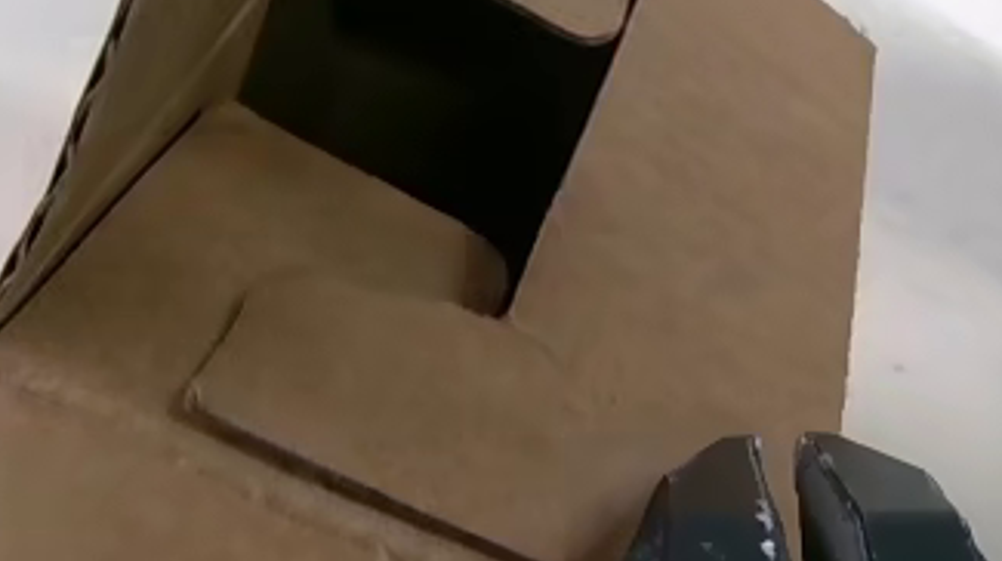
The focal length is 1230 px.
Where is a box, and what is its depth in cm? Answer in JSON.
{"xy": [275, 414], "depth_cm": 9.3}
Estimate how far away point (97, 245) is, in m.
0.095
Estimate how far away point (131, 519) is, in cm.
9.5
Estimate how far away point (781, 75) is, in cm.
14.7
